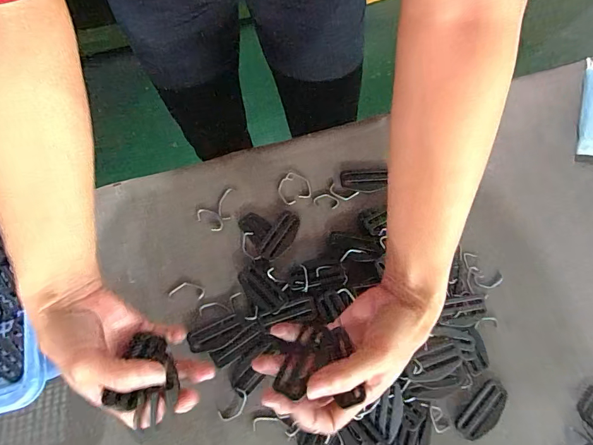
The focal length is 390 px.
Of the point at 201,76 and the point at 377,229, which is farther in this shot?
the point at 201,76

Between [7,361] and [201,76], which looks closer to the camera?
[7,361]

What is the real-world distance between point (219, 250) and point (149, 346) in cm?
13.1

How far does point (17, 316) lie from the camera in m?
0.414

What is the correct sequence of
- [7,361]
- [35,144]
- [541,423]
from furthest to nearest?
[7,361] → [541,423] → [35,144]

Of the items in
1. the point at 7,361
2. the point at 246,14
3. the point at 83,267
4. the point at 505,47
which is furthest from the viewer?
the point at 246,14

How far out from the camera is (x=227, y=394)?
14.96 inches

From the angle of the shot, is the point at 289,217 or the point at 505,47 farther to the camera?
the point at 289,217

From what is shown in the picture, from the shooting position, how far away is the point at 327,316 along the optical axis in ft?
1.253

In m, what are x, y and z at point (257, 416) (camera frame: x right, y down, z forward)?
(-0.037, 0.186, 0.376)

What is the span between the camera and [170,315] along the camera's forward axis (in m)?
0.405

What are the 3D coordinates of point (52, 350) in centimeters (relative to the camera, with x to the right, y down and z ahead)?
(-17.3, 9.1, 28.2)

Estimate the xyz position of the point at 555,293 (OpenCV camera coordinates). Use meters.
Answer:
(0.274, 0.075, 0.404)

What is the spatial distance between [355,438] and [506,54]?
1.107 ft

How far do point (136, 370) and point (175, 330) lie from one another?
4.8 centimetres

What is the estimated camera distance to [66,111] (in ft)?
0.924

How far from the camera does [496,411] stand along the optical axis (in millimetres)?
367

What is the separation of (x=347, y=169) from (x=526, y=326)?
0.250 m

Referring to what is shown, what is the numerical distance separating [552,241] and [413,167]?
256mm

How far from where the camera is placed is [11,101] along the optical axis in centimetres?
25.7

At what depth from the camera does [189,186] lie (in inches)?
18.02

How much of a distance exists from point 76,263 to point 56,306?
0.109ft

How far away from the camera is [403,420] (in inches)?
14.17
